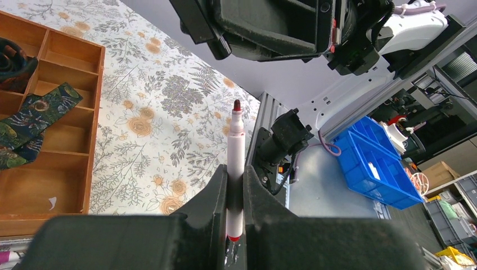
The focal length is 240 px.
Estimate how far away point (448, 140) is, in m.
3.853
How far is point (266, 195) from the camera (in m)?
0.094
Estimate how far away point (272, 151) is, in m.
0.583
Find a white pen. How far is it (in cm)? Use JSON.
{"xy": [235, 139], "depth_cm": 11.7}
